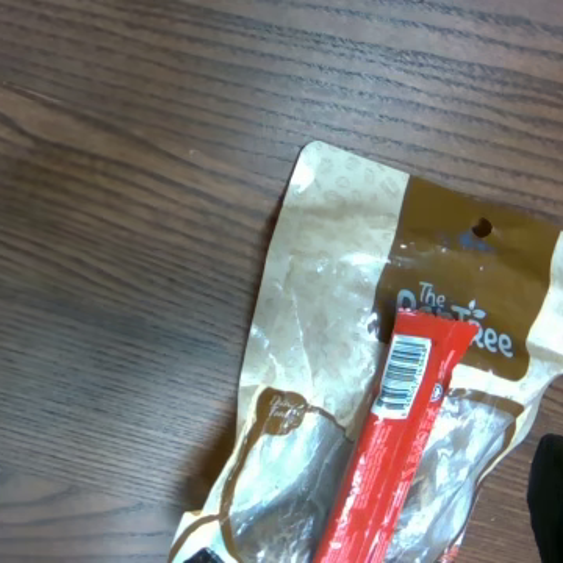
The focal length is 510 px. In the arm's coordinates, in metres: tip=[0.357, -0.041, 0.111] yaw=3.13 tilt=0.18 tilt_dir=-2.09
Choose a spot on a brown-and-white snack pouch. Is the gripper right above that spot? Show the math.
Brown-and-white snack pouch: at (457, 297)
Where the gripper would land: (228, 278)
Gap right in the image ≈ 0.088 m
Gap up in the image ≈ -0.003 m
Image right, in the arm's axes = (cos(yaw), sin(yaw)) = (cos(3.13), sin(3.13)) = (-1.000, 0.012)
Image up, in the arm's axes = (-sin(yaw), cos(yaw)) = (-0.012, -1.000)
Move = gap right · image right + gap up · image up = 0.088 · (-1.000, 0.012) + (-0.003) · (-0.012, -1.000) = (-0.088, 0.004) m
New position = tip + move = (0.357, -0.041) + (-0.088, 0.004) = (0.269, -0.037) m
Distance to move = √((-0.088)² + 0.004²) = 0.088 m
Lined up (within 0.02 m)? 0.088 ≥ 0.02, so no
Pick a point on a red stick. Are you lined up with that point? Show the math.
Red stick: at (402, 408)
Where the gripper would land: (228, 278)
Gap right in the image ≈ 0.065 m
Gap up in the image ≈ -0.043 m
Image right, in the arm's axes = (cos(yaw), sin(yaw)) = (cos(3.13), sin(3.13)) = (-1.000, 0.012)
Image up, in the arm's axes = (-sin(yaw), cos(yaw)) = (-0.012, -1.000)
Move = gap right · image right + gap up · image up = 0.065 · (-1.000, 0.012) + (-0.043) · (-0.012, -1.000) = (-0.064, 0.044) m
New position = tip + move = (0.357, -0.041) + (-0.064, 0.044) = (0.293, 0.003) m
Distance to move = √((-0.064)² + 0.044²) = 0.078 m
Lined up (within 0.02 m)? 0.078 ≥ 0.02, so no
